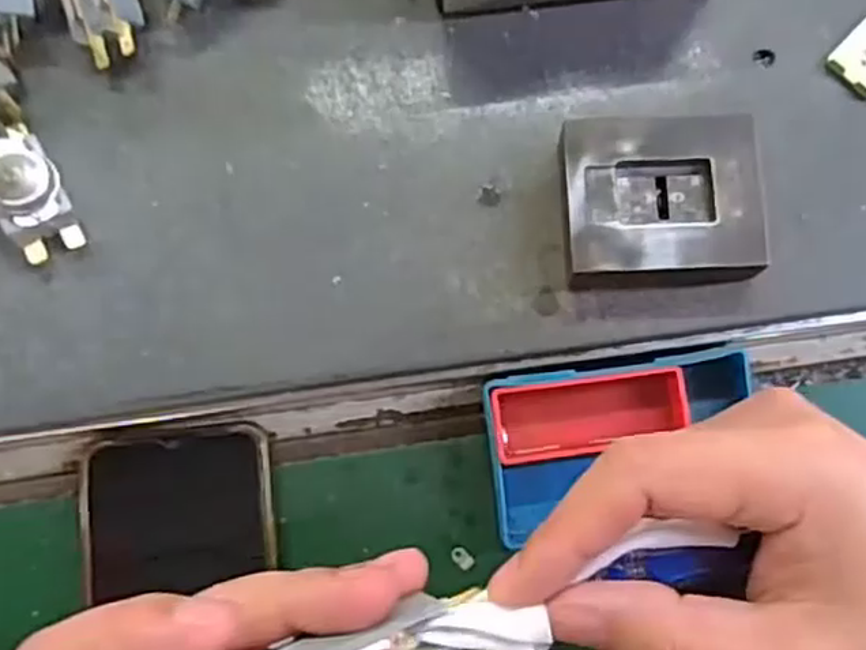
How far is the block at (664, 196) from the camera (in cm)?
36.3
